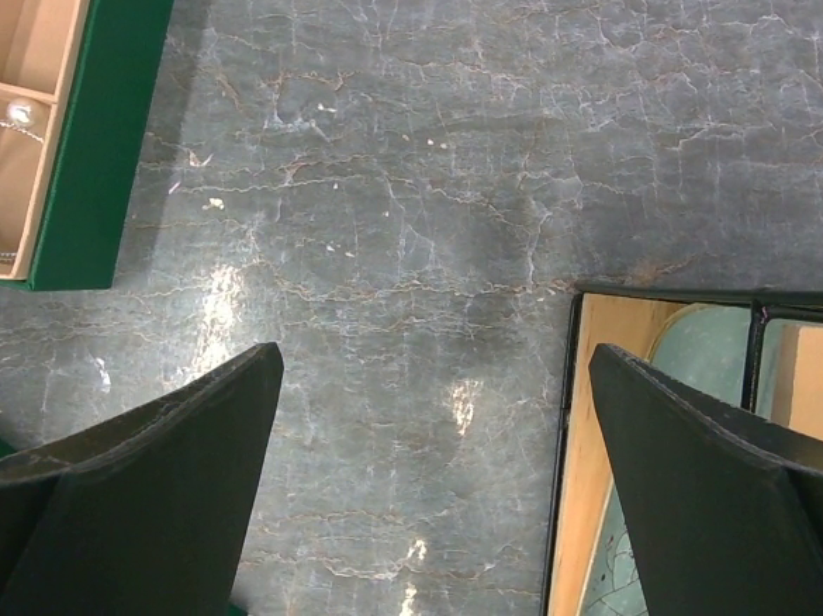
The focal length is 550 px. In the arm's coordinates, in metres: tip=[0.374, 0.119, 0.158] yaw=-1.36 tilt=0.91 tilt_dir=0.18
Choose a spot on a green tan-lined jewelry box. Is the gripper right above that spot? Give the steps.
Green tan-lined jewelry box: at (83, 10)
Going straight down, the gripper lands at: (426, 331)
Offset right in the picture ~ -0.143 m
Offset up in the picture ~ 0.137 m
Picture right, in the arm's axes = (cos(yaw), sin(yaw)) = (cos(-1.36), sin(-1.36)) = (0.209, -0.978)
Picture up, in the arm's axes = (-sin(yaw), cos(yaw)) = (0.978, 0.209)
Move = offset right * picture right + offset up * picture up = -0.143 * (0.209, -0.978) + 0.137 * (0.978, 0.209) = (0.104, 0.168) m
Goal = tip + move = (0.374, 0.119) + (0.104, 0.168) = (0.478, 0.287) m
Length of the move = sqrt(0.104**2 + 0.168**2) = 0.198 m
Lined up (within 0.02 m)? 0.198 >= 0.02, so no
